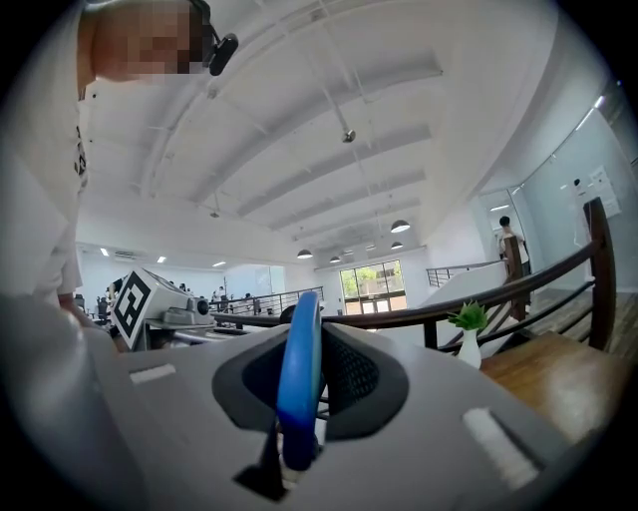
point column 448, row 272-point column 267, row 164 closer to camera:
point column 267, row 164
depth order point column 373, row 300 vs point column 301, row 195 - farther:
point column 373, row 300
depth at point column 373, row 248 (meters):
6.61
